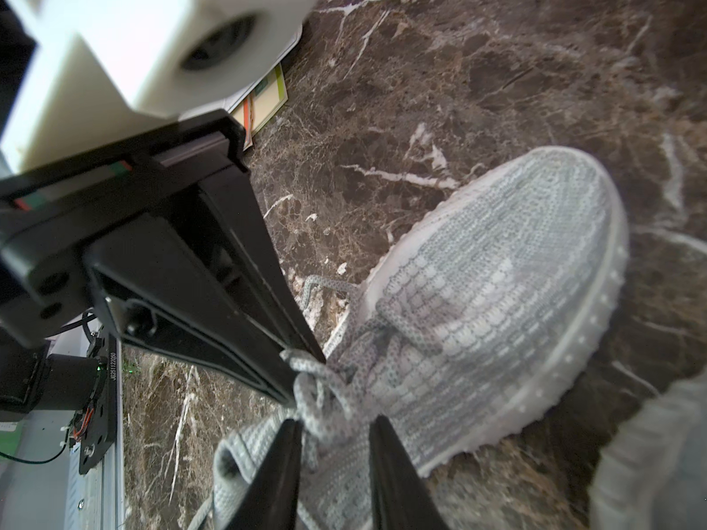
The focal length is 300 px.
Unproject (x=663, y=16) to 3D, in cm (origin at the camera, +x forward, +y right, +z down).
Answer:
(15.6, 14.8, -11.2)

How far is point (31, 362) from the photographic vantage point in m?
0.32

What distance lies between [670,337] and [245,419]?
241 millimetres

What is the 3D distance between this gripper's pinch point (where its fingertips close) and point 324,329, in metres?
0.12

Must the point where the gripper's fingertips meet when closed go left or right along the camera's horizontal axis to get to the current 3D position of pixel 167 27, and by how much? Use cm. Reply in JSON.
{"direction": "left", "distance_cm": 2.2}

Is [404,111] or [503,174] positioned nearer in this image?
[503,174]

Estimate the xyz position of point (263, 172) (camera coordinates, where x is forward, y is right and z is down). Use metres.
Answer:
(0.327, -0.102, -0.097)

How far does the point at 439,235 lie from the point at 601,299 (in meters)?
0.06

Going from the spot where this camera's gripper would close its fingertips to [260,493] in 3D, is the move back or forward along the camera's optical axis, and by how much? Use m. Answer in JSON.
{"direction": "back", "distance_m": 0.032}

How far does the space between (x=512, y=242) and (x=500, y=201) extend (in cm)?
1.8

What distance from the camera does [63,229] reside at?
0.246 feet

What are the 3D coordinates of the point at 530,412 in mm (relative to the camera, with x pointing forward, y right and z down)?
(116, 65, 51)

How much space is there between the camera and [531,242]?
12.2 cm

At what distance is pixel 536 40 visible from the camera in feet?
0.62

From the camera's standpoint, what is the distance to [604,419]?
0.12 metres

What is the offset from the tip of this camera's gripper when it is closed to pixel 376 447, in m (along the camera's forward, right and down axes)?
(-0.013, 0.013, -0.004)

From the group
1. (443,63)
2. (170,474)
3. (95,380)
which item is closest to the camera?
(443,63)

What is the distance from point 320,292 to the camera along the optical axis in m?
0.22

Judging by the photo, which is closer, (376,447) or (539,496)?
(376,447)

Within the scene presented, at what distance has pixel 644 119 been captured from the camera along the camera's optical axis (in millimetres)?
146

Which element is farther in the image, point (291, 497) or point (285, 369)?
point (285, 369)

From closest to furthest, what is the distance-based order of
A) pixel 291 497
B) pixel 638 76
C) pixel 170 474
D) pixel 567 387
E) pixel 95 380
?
pixel 291 497
pixel 567 387
pixel 638 76
pixel 170 474
pixel 95 380

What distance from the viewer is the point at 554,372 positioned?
11.2 cm

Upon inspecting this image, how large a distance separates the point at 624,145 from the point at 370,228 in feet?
0.44

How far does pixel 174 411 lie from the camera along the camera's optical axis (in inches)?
10.98

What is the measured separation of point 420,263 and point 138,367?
388mm
